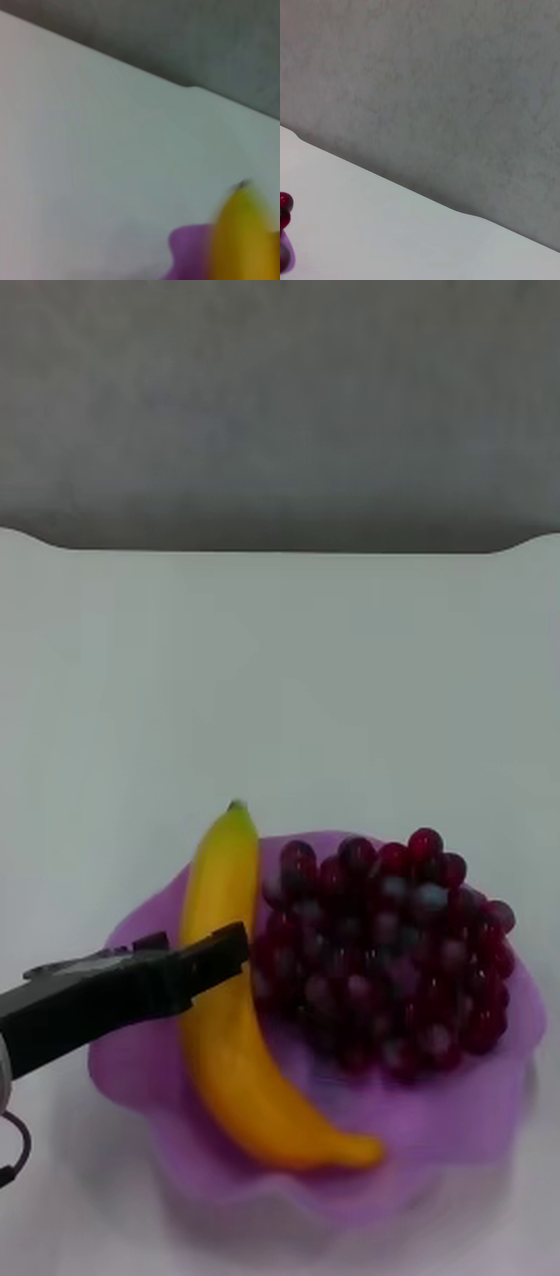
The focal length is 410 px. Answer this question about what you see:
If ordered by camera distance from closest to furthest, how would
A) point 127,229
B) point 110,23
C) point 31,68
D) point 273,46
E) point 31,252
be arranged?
point 31,252
point 127,229
point 31,68
point 110,23
point 273,46

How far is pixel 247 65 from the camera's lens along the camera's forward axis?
64.7 cm

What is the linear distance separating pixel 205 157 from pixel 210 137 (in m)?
0.056

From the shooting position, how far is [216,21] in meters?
0.579

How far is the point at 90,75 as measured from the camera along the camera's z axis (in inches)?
17.58

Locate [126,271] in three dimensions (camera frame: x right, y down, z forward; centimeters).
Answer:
(-0.9, 8.8, 27.2)

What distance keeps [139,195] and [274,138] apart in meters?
0.388

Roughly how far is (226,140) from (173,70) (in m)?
0.150

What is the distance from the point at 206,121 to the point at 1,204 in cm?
34.1

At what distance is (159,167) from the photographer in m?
0.389

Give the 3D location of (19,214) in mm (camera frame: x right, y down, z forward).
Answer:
(-74, 46, 259)

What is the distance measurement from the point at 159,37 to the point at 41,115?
0.286 m

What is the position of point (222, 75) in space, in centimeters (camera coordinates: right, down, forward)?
(13.3, -10.3, 65.0)

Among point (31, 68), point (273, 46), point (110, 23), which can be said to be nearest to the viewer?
point (31, 68)

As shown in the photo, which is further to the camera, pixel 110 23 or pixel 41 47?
pixel 110 23

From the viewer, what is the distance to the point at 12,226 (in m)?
0.249

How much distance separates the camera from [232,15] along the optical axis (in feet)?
1.893

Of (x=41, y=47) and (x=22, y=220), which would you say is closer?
(x=22, y=220)

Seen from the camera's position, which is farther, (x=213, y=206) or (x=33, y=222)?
(x=213, y=206)

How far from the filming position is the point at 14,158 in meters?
0.292

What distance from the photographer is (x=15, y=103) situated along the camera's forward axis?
0.339 meters

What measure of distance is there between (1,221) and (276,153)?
1.510ft

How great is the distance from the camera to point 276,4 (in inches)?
22.96
